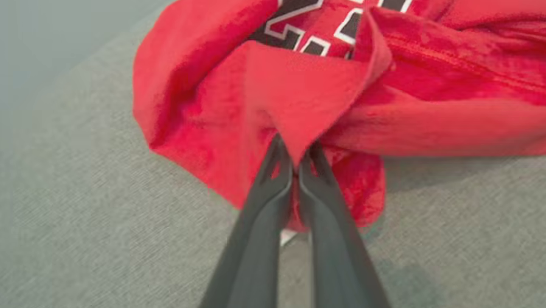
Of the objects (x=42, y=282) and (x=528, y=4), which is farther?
(x=42, y=282)

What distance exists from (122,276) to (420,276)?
0.176 m

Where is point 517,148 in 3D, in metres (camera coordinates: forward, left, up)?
(0.147, -0.128, 0.002)

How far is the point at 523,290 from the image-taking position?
0.137 meters

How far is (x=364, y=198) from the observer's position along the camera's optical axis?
14.8cm

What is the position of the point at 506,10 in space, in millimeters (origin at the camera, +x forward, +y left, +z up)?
(140, -123, 75)

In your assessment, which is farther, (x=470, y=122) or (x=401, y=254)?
(x=401, y=254)

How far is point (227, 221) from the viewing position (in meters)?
0.187

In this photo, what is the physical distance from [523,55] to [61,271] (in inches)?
12.51

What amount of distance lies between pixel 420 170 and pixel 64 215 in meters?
0.249

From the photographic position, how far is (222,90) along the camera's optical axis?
171mm

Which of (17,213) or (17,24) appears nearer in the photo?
(17,213)

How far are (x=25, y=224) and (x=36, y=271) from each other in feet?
0.137

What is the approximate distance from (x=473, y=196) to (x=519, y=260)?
0.114 feet

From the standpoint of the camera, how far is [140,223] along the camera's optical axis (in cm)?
20.5

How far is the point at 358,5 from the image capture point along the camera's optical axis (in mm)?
149

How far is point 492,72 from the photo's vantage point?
14.6 cm

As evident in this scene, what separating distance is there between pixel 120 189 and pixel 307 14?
17.7 centimetres

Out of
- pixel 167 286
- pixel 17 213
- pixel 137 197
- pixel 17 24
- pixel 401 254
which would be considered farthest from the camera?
pixel 17 24

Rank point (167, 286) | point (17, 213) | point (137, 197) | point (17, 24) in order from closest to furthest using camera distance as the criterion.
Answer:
point (167, 286) → point (137, 197) → point (17, 213) → point (17, 24)

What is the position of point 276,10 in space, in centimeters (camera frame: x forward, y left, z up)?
(15.2, -0.2, 7.8)

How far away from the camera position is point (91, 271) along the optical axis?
0.673ft

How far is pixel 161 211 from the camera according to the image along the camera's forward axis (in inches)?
8.00
